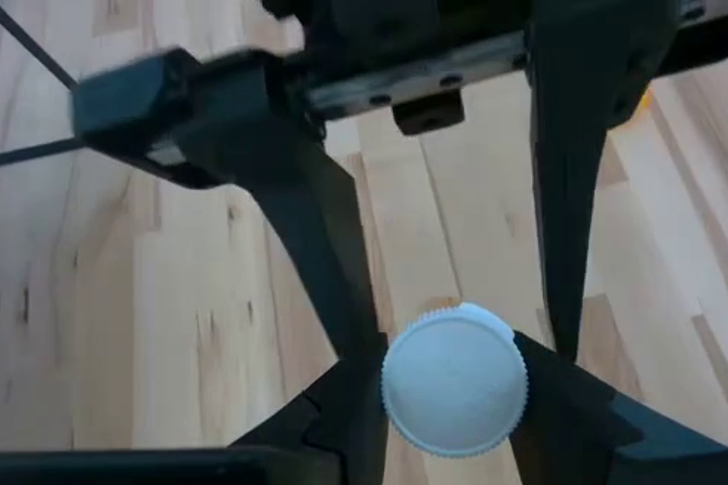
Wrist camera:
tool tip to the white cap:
2.4cm
